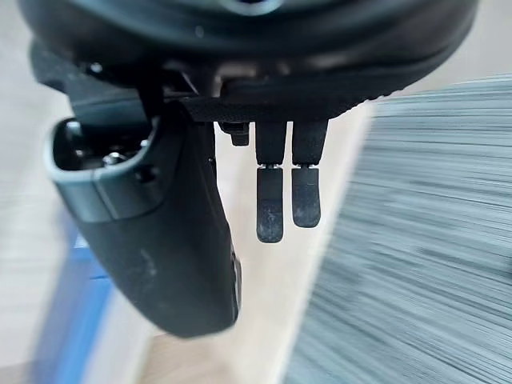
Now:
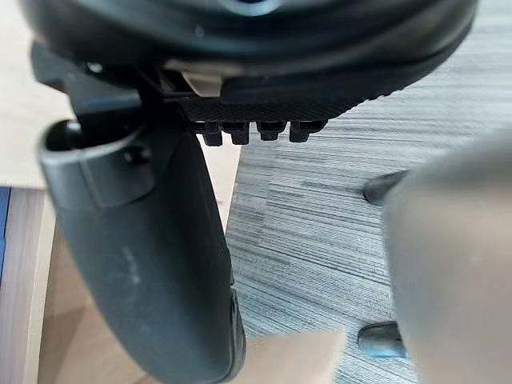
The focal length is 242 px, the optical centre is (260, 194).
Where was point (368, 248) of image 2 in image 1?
[497, 342]
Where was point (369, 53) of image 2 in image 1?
on the gripper
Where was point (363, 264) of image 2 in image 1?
[489, 362]
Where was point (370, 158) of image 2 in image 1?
[501, 226]
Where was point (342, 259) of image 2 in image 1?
[457, 350]
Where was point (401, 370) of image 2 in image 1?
out of view
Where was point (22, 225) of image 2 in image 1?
hidden
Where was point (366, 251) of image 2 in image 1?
[493, 346]
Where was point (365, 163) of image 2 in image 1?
[494, 231]
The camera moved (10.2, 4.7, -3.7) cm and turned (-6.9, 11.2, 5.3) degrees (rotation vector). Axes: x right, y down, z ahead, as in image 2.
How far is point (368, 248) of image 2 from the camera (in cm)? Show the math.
Match in image 1: (497, 342)
Lens distortion: too large to triangulate
Depth ≈ 55.7 cm
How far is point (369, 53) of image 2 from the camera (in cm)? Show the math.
Match in image 1: it moves with the camera, so can't triangulate
Depth ≈ 5.0 cm
